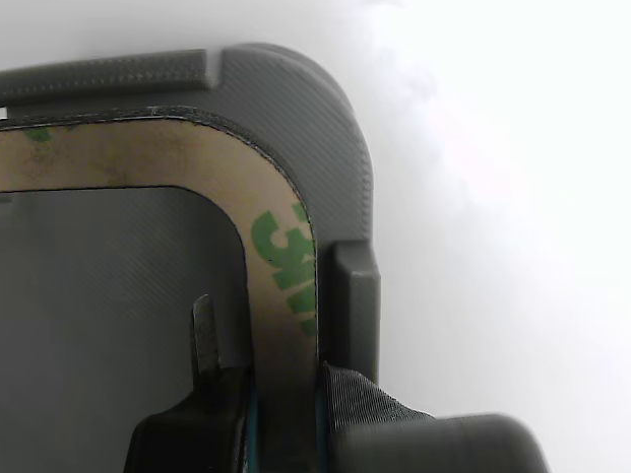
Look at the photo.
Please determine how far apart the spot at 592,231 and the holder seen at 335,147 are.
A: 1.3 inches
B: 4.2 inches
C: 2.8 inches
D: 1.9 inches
B
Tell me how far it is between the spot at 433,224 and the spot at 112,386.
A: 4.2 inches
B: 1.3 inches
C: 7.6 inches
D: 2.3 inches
A
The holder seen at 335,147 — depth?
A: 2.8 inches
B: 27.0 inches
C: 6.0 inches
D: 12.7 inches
C
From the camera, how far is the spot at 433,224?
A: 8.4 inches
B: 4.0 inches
A
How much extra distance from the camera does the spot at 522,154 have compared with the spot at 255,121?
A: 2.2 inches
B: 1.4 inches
A
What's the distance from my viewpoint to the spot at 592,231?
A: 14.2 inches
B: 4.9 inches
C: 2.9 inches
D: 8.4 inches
D
